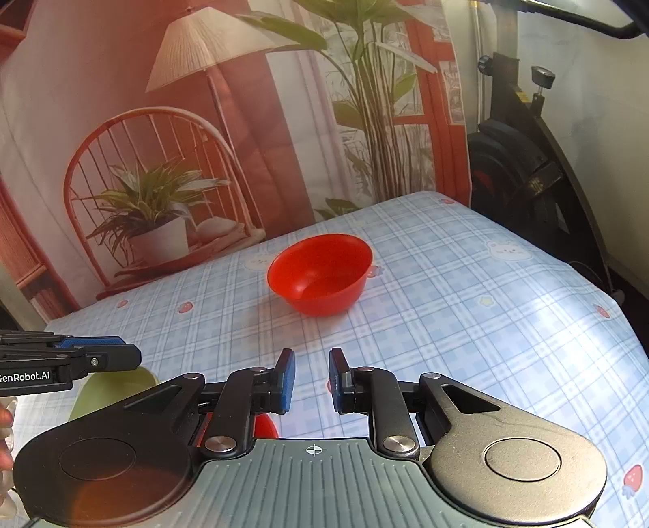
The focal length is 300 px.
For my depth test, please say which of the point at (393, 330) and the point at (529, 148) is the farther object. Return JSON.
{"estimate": "point at (529, 148)"}
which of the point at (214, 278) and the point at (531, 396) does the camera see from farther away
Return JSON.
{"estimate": "point at (214, 278)"}
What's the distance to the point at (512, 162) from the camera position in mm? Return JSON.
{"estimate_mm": 541}
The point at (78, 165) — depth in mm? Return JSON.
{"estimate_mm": 451}
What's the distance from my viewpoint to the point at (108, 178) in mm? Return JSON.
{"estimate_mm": 488}
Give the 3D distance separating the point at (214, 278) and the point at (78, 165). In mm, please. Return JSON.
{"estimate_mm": 398}
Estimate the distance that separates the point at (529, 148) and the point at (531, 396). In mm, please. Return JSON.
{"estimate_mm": 558}
